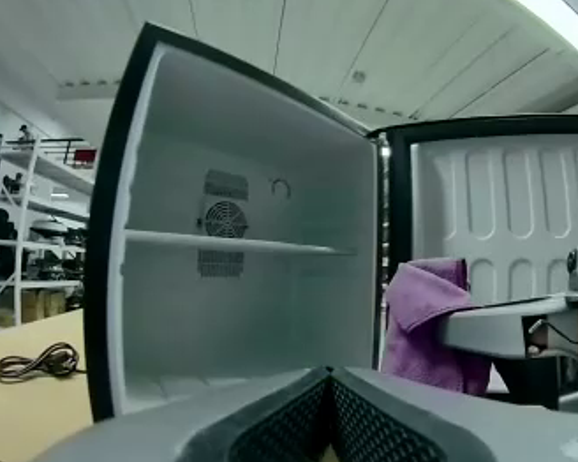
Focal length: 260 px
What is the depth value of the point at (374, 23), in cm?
174.6 cm
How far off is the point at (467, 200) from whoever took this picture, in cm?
35.0 cm
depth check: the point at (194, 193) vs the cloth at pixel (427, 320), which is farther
The point at (194, 193)
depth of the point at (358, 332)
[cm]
43.7 cm
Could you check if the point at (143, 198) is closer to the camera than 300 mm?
No
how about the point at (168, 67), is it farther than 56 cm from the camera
No
